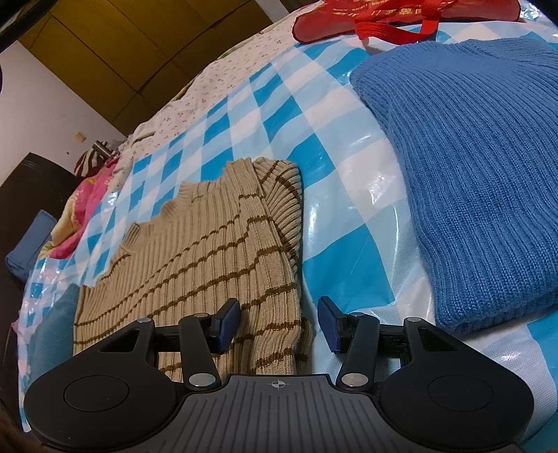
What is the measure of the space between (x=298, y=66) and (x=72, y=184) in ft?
5.138

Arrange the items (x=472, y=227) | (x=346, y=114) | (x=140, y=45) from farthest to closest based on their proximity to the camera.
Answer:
(x=140, y=45) > (x=346, y=114) > (x=472, y=227)

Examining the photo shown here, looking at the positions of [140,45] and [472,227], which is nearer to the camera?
[472,227]

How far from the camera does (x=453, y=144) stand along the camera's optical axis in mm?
103

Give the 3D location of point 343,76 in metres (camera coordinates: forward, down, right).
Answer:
(0.246, -0.185, 0.073)

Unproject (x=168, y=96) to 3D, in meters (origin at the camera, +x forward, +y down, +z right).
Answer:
(1.895, -1.260, -0.978)

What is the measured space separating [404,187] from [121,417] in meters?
0.174

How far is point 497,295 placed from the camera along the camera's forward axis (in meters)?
0.066

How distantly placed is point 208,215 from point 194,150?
217mm

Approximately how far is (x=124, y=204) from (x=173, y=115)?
28.0 cm

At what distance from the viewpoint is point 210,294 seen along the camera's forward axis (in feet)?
0.598

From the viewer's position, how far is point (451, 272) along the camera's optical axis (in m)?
0.086

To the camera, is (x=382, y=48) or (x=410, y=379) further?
(x=382, y=48)

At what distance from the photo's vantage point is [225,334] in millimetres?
99

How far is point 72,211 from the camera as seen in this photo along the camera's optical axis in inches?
30.60

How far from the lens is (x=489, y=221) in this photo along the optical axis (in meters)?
0.081

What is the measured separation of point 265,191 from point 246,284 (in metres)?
0.089

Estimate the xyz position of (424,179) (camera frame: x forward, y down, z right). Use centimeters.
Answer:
(11.4, -3.0, 7.4)

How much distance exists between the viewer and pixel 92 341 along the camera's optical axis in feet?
0.861

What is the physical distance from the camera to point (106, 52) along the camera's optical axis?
1.393m

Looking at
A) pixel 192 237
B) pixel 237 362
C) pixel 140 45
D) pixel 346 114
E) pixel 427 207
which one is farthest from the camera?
pixel 140 45

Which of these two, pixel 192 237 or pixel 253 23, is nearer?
pixel 192 237

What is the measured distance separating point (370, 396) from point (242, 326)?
0.107 meters
